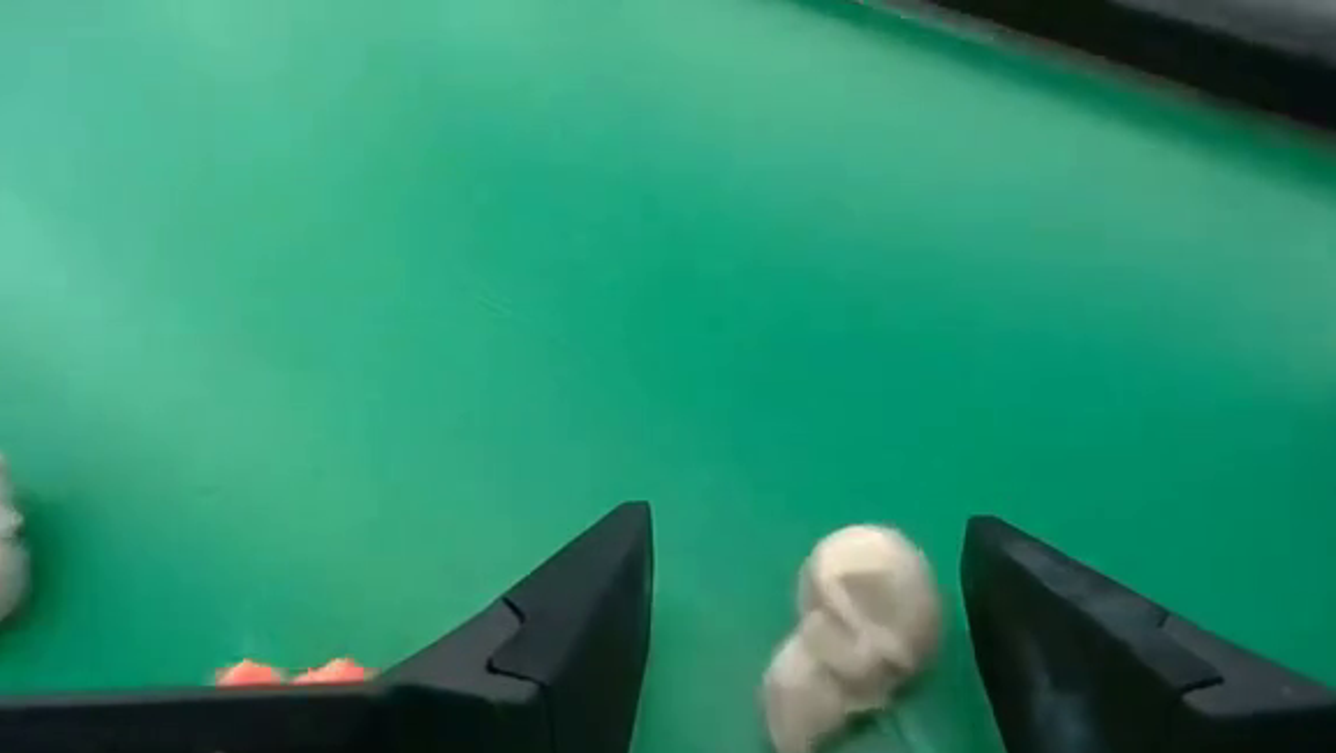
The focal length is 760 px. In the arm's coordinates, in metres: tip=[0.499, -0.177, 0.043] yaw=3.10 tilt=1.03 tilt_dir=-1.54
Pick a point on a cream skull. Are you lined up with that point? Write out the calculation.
Cream skull: at (855, 638)
Where the gripper would land if lowered straight down: (813, 581)
Gap right in the image ≈ 0.005 m
Gap up in the image ≈ -0.012 m
Image right, in the arm's axes = (cos(yaw), sin(yaw)) = (cos(3.10), sin(3.10)) = (-0.999, 0.042)
Image up, in the arm's axes = (-sin(yaw), cos(yaw)) = (-0.042, -0.999)
Move = gap right × image right + gap up × image up = 0.005 × (-0.999, 0.042) + (-0.012) × (-0.042, -0.999) = (-0.004, 0.012) m
Goal = tip + move = (0.499, -0.177) + (-0.004, 0.012) = (0.495, -0.165) m
Length of the move = √((-0.004)² + 0.012²) = 0.013 m
Lined up (within 0.02 m)? 0.013 < 0.02, so yes
